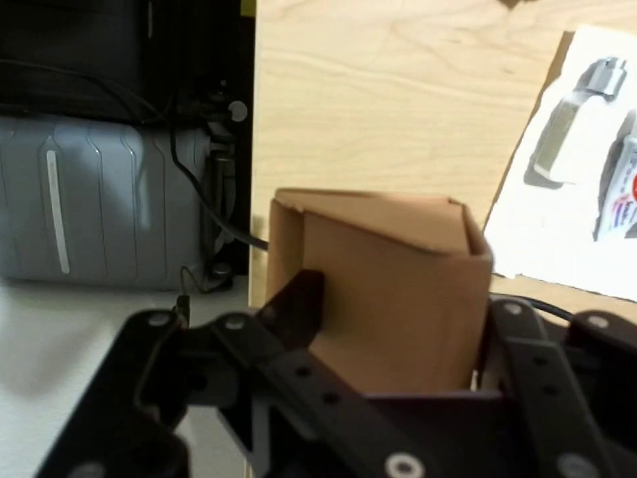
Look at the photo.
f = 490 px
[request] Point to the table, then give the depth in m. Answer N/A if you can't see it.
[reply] <376, 100>, 0.32 m
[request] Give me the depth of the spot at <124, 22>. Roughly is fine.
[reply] 0.73 m
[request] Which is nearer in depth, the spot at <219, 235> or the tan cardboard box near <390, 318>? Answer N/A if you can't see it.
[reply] The tan cardboard box near <390, 318>
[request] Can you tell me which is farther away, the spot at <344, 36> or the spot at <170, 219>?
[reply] The spot at <170, 219>
